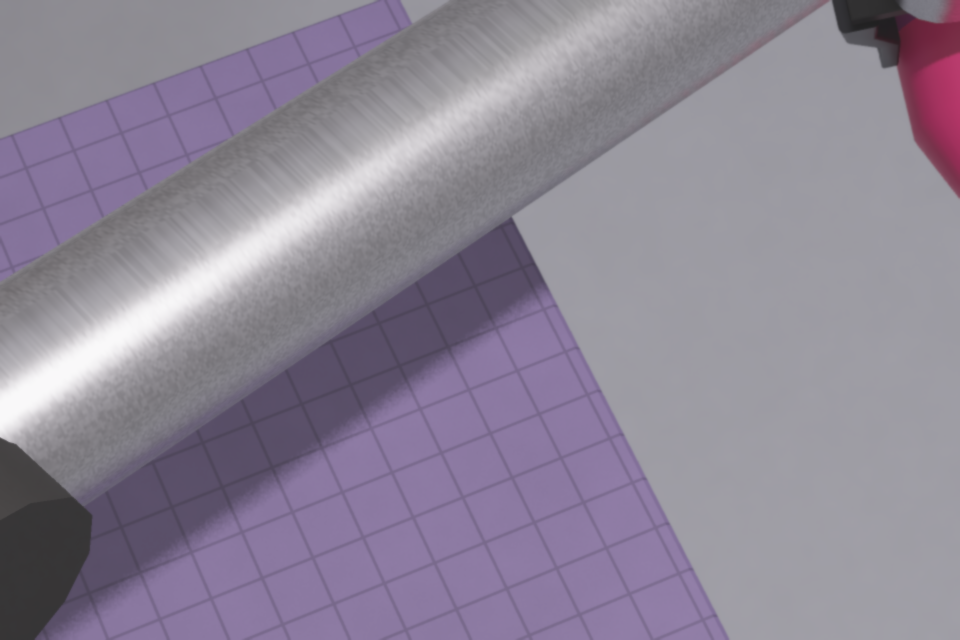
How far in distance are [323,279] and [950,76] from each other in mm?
415

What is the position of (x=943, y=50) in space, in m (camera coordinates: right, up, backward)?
(0.163, 0.095, -1.058)

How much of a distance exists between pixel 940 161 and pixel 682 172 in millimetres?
1083

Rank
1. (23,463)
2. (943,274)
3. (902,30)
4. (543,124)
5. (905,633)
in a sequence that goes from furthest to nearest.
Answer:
(943,274) → (905,633) → (902,30) → (543,124) → (23,463)

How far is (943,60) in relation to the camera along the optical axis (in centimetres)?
105.8

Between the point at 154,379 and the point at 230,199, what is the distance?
0.05m

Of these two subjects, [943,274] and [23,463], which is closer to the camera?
[23,463]

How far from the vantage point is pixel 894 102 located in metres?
2.18

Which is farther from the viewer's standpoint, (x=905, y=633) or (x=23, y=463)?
(x=905, y=633)

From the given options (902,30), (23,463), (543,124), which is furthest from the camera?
(902,30)

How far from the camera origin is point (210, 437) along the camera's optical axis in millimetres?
1117

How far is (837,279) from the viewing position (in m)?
2.11

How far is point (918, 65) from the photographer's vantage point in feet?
3.50

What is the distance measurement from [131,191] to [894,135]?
1.09 m

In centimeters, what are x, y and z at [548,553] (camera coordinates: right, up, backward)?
(2.5, -8.5, -109.4)

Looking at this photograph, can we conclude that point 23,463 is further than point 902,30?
No

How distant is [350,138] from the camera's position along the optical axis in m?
0.71

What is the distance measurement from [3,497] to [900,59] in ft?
1.73

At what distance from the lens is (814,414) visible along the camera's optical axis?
206.1 centimetres

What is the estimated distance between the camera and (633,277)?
83.17 inches

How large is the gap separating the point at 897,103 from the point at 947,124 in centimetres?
113.3

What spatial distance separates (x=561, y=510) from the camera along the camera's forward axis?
1102mm

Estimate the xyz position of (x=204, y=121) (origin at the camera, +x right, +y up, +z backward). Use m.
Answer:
(-0.109, 0.078, -1.182)
